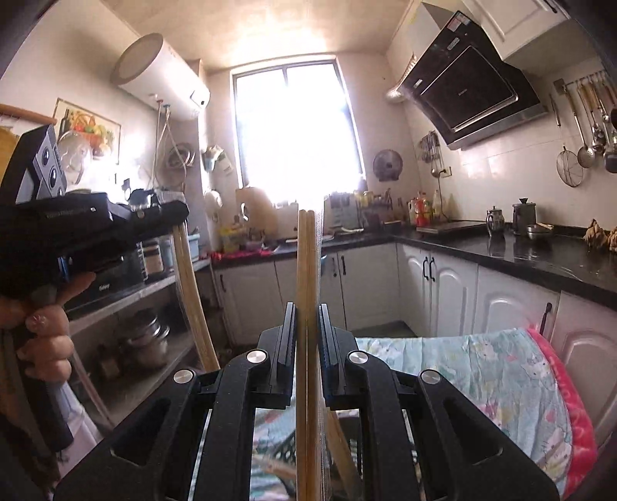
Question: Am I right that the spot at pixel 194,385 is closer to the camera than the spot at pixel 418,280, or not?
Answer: yes

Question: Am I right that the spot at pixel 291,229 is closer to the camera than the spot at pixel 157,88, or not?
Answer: no

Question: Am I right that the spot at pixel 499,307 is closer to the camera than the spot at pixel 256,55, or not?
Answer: yes

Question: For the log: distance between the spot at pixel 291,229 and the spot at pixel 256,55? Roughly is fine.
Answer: approximately 1.9 metres

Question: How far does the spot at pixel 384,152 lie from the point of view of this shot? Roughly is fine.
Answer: approximately 1.9 metres

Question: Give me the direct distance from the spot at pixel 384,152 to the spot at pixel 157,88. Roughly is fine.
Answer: approximately 1.9 metres

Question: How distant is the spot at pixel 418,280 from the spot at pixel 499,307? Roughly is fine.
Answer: approximately 0.7 metres

